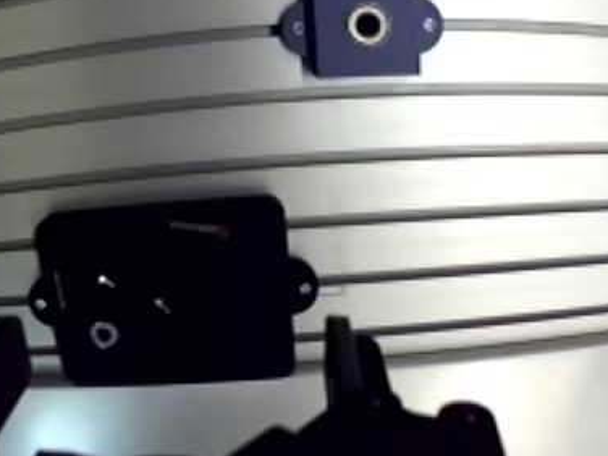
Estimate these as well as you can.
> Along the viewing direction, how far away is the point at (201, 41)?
444mm or so.
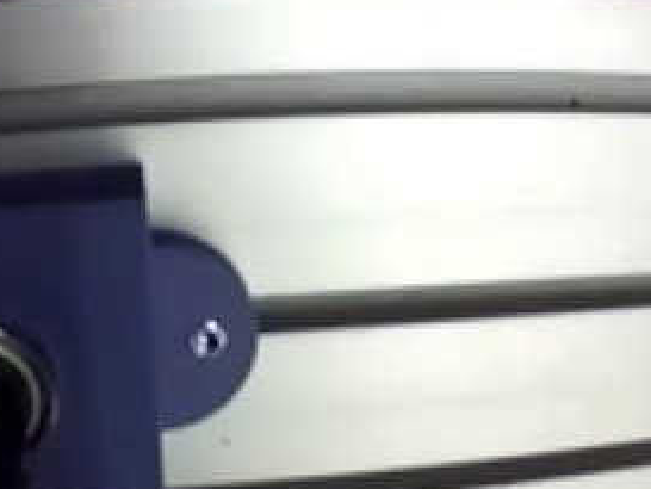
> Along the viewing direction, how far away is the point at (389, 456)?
226mm or so.
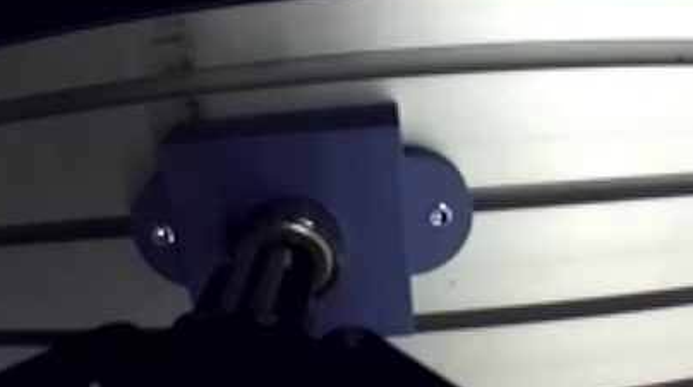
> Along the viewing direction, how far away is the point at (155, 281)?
244mm or so.
